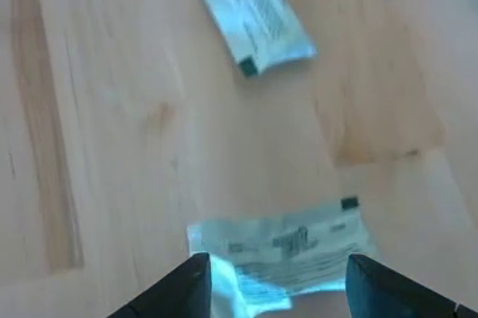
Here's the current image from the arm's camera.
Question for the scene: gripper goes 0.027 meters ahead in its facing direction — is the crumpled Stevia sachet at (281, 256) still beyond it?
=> no
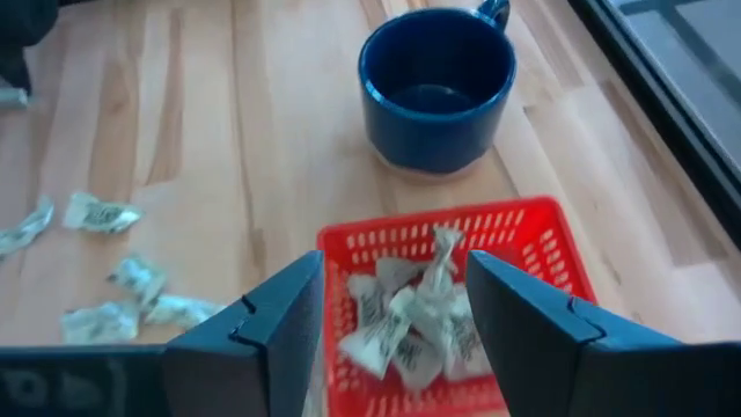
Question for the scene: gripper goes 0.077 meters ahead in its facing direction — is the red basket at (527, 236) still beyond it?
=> yes
